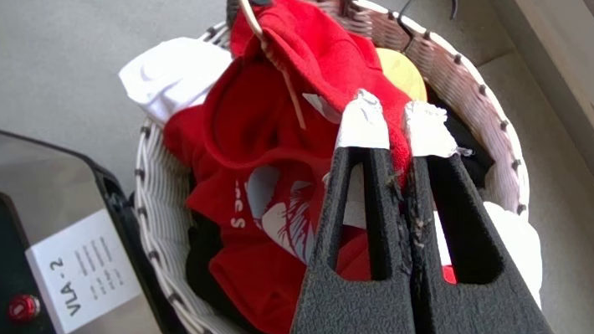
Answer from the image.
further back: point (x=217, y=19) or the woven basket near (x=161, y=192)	Point (x=217, y=19).
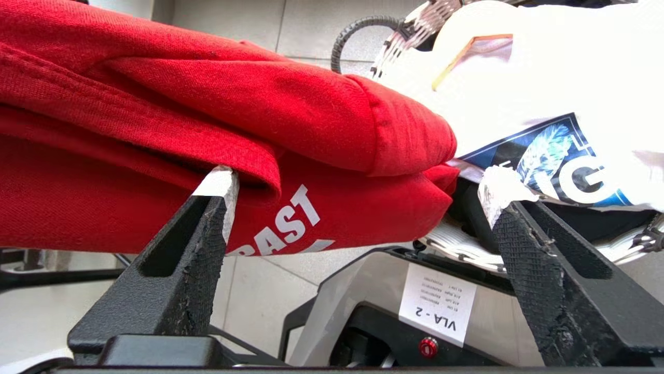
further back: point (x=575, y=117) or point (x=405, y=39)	Point (x=405, y=39).
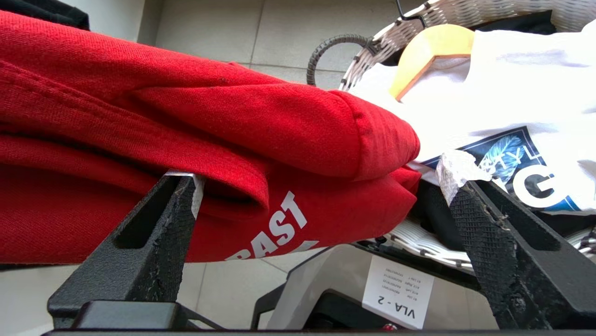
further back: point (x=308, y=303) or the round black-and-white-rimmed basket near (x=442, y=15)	Point (x=308, y=303).
